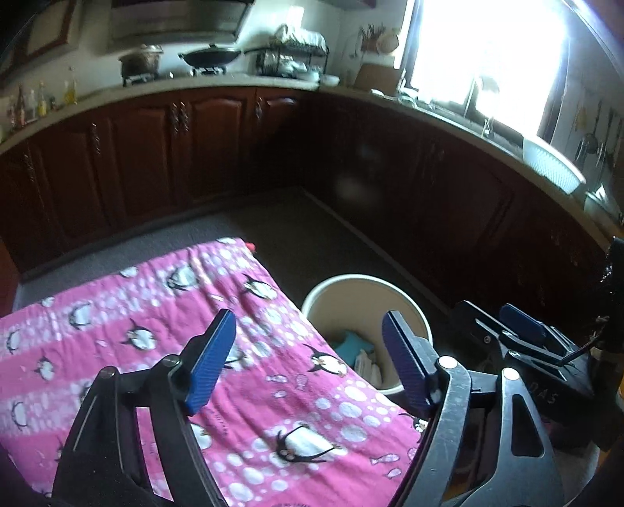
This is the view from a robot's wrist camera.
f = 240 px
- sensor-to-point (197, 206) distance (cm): 124.1
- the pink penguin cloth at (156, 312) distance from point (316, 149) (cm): 135.2
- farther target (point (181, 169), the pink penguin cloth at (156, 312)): point (181, 169)
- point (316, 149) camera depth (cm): 138.4
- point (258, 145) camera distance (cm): 123.9
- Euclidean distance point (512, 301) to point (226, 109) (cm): 157.4
